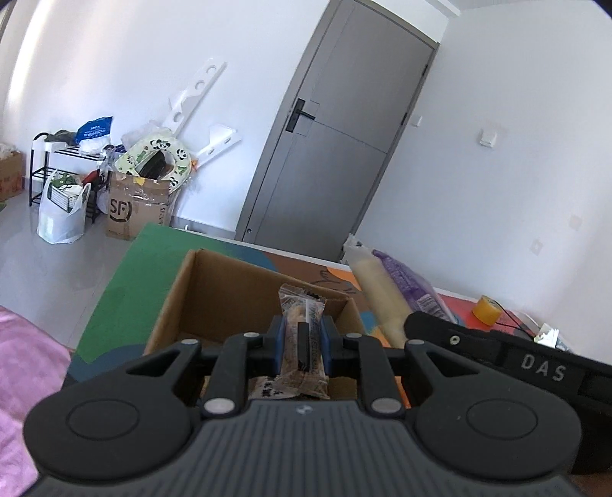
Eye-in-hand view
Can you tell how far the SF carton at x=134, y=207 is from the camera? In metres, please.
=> approximately 1.39m
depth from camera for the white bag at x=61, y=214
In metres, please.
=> approximately 1.12m
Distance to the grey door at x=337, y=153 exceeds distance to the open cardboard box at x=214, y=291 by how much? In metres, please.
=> approximately 1.61m
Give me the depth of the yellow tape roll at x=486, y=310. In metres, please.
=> approximately 0.62m
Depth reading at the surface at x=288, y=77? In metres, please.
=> approximately 1.53m
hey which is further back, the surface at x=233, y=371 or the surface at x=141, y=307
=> the surface at x=141, y=307
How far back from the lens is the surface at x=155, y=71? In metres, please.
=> approximately 1.30m
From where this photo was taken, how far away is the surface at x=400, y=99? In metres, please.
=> approximately 1.73m
